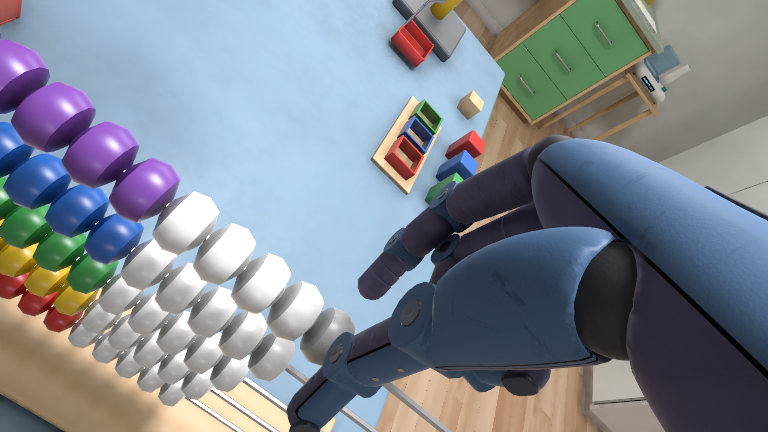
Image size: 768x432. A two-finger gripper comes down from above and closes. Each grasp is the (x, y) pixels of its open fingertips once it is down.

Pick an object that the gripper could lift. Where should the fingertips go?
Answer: [[391, 121], [428, 159]]

